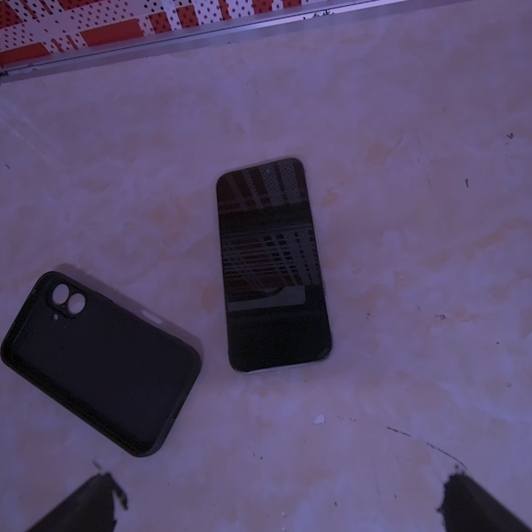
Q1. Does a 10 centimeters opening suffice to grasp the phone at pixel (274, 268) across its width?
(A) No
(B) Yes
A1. B

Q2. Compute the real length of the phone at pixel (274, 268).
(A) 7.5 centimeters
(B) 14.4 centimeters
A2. B

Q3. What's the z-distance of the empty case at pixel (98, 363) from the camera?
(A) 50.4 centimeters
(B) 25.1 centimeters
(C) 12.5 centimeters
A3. B

